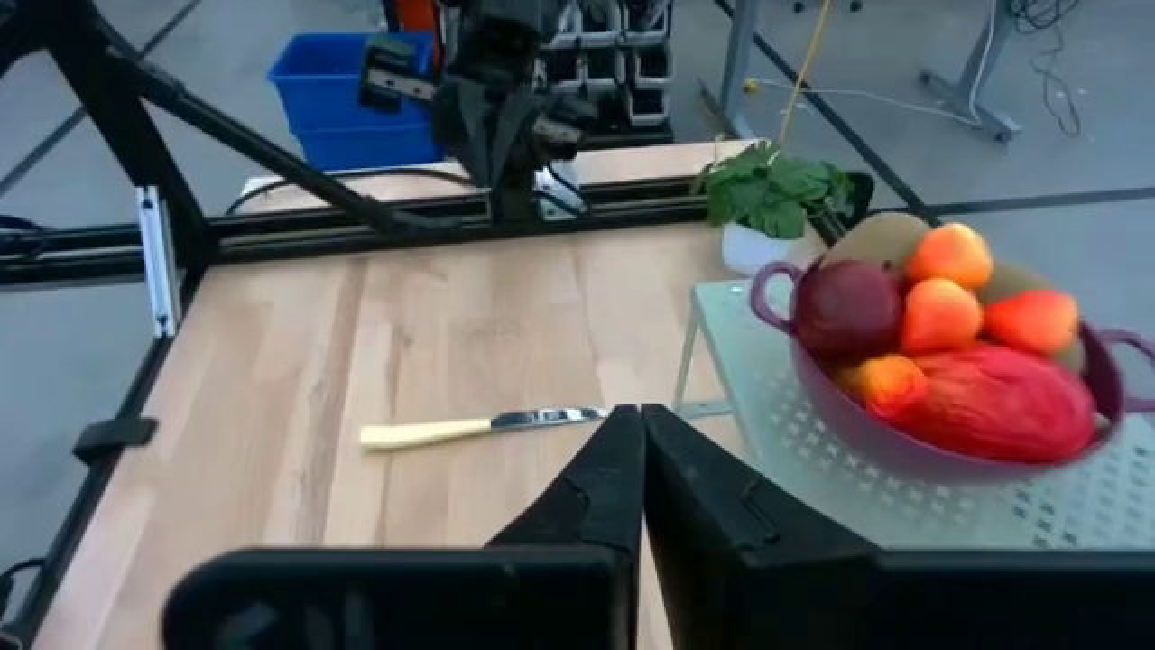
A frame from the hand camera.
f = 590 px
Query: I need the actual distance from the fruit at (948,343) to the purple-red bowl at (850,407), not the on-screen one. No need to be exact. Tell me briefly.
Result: Best guess: 5cm.
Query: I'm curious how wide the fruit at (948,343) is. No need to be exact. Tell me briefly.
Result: It measures about 3cm.
